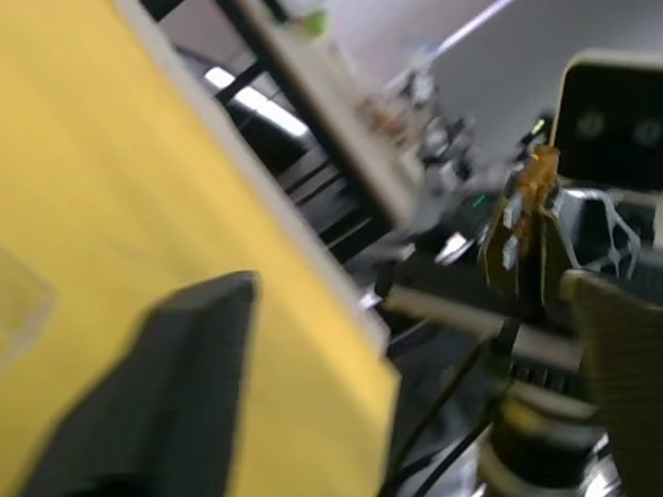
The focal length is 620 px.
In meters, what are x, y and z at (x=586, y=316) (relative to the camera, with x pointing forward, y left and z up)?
(0.095, -0.039, -0.011)

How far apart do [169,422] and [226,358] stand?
21 millimetres

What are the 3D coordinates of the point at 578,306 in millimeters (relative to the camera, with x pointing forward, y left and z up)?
(99, -40, -9)

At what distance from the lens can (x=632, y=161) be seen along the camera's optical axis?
7.95 inches

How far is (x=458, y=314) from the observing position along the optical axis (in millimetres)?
180

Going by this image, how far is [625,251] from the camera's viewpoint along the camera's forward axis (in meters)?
0.182

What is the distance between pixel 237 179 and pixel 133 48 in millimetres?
165

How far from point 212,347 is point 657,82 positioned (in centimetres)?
17.5

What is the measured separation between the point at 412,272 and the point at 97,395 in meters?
0.135

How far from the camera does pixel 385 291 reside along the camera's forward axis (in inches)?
7.51

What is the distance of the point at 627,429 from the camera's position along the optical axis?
0.083m

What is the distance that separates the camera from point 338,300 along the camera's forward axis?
650 millimetres

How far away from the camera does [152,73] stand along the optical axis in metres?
0.618

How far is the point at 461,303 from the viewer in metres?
0.180

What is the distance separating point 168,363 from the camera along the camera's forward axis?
6.8 cm

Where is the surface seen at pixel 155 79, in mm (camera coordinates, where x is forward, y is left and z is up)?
(608, 171, 164)
